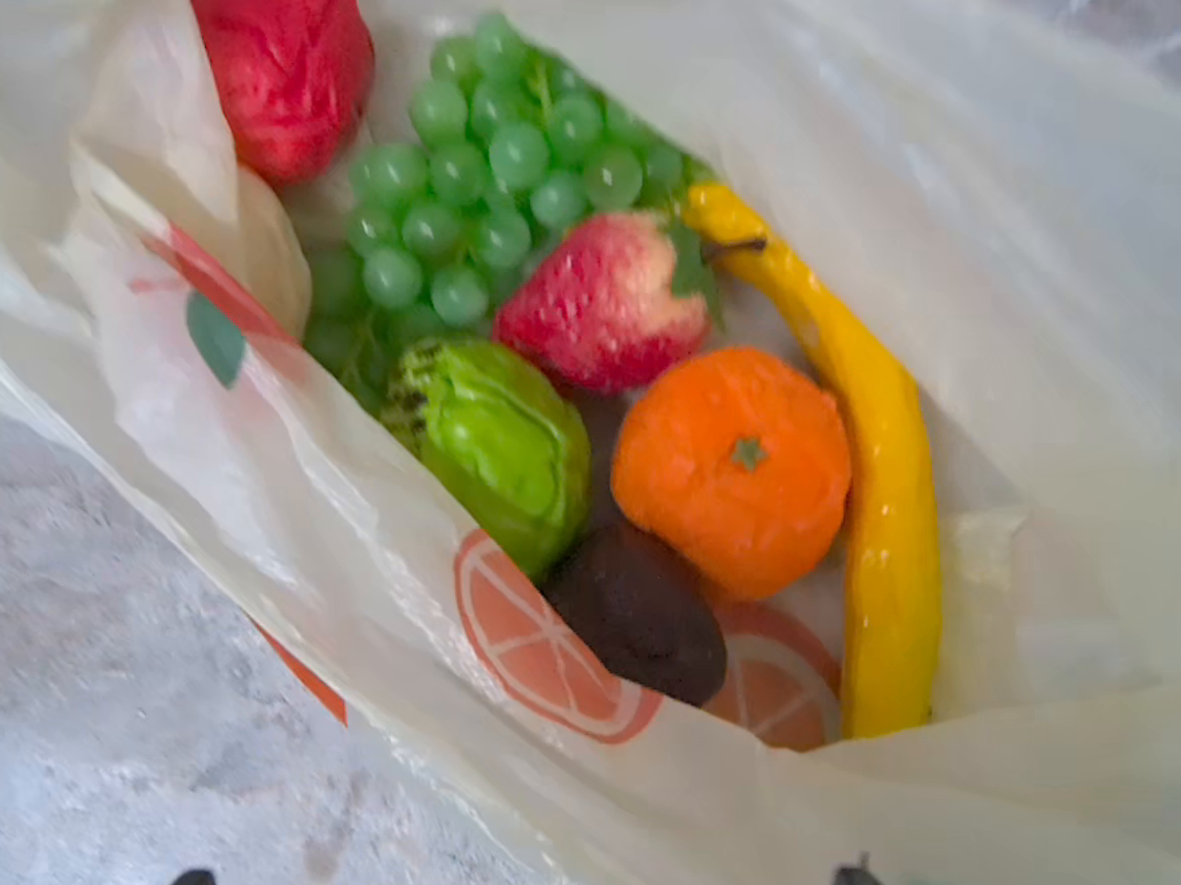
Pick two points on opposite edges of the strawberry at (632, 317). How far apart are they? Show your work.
Real size ~ 5.0 cm
Edges: (555, 249), (682, 360)
Apparent size = sqrt((682 - 555)**2 + (360 - 249)**2) = 169 px
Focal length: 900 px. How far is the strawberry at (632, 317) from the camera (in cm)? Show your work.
Distance = focal length * real size / apparent size = 900 * 5.0 / 169 = 26.6 cm
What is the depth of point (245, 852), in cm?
27.1
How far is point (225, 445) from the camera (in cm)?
18.3
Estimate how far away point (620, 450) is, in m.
0.270
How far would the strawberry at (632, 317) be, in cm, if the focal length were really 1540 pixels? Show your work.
Distance = focal length * real size / apparent size = 1540 * 5.0 / 169 = 45.6 cm
